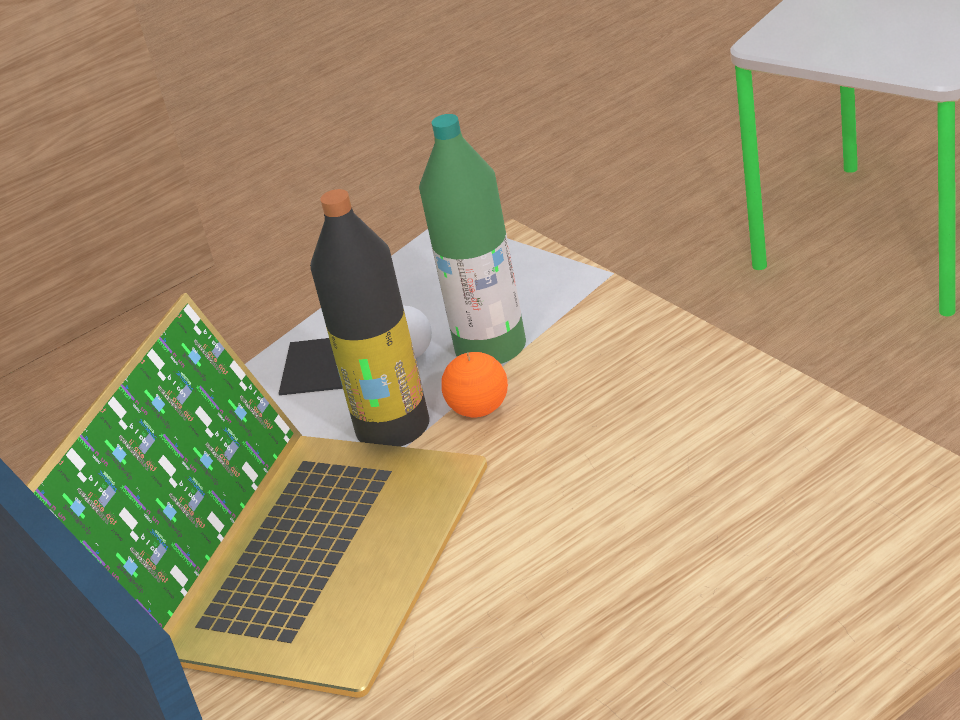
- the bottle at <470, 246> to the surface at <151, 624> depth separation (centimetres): 97
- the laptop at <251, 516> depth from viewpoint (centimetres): 185
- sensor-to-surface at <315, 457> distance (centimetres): 192
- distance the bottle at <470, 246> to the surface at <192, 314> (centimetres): 32
